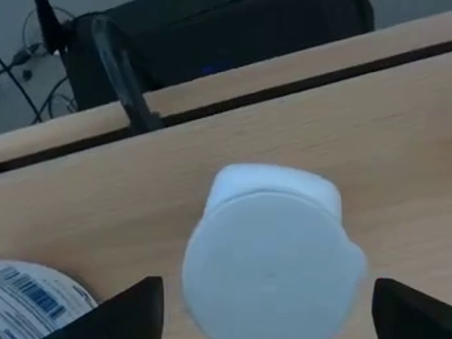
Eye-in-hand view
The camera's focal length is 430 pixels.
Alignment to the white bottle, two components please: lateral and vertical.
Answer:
Left 0.2 centimeters, then up 1.6 centimeters
